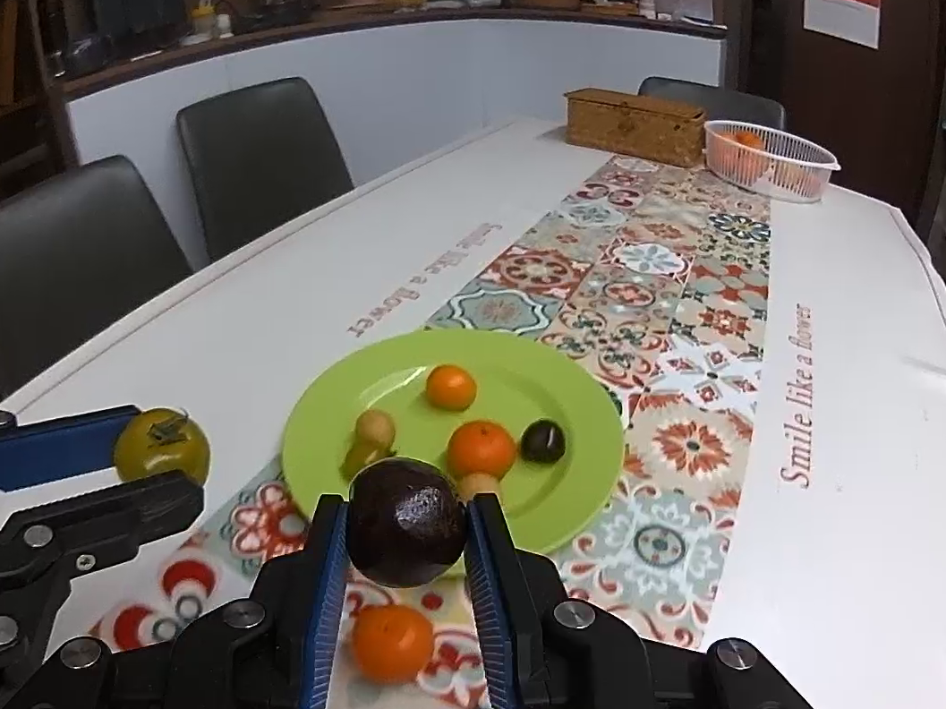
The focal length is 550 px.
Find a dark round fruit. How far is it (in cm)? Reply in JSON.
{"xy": [406, 522], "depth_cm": 11.2}
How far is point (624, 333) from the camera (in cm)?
45.7
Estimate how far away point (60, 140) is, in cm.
87.0
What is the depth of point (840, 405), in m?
0.354
